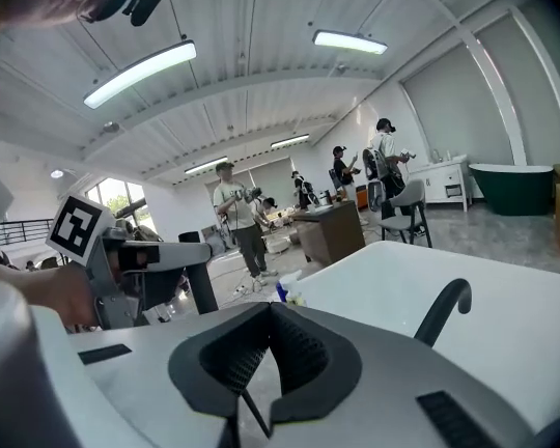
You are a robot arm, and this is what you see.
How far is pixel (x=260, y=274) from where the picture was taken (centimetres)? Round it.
222
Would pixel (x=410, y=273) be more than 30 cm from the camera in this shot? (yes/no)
yes
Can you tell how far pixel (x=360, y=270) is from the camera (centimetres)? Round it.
83
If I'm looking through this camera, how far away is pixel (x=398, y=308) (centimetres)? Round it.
73
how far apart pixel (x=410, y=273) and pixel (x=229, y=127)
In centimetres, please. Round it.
379
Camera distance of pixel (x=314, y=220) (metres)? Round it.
1.62
